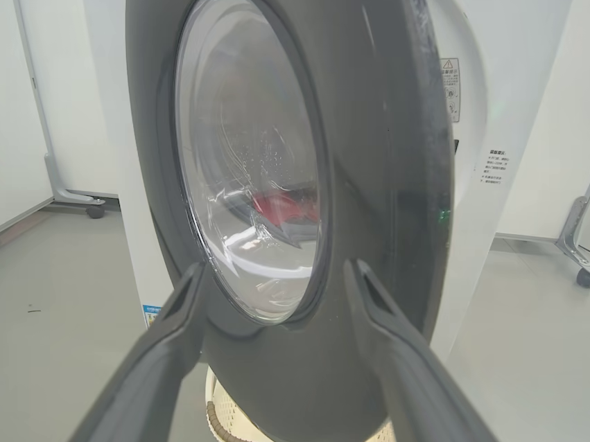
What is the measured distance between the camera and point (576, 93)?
37.12 inches

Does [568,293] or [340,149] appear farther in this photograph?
[568,293]

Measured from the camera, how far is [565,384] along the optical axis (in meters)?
0.691

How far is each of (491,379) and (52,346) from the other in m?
0.904

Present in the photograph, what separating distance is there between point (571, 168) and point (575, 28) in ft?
1.258

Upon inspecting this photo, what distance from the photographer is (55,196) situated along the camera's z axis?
119.4cm

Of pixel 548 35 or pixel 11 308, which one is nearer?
pixel 548 35

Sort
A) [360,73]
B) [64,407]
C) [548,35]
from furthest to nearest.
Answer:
[64,407] > [548,35] > [360,73]

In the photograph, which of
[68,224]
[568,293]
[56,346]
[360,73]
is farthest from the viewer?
[68,224]

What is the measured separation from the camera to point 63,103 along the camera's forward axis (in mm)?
1038

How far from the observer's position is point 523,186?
3.526 ft

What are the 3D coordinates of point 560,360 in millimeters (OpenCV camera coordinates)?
(582, 307, 751)

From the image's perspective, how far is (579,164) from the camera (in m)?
1.031

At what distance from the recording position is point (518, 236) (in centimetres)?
116.4

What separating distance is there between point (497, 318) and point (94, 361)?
3.073ft

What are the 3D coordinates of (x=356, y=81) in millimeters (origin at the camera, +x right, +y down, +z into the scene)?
(22, -50, 125)

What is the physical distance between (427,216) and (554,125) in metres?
1.129

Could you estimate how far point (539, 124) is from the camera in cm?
98.9

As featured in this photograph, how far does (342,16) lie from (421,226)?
0.080 meters

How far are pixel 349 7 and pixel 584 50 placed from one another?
1.117 m

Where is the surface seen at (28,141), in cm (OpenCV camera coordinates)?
(-85.5, -25.6, 102.5)

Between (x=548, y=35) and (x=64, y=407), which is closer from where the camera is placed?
(x=548, y=35)

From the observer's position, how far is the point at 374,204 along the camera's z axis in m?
0.132
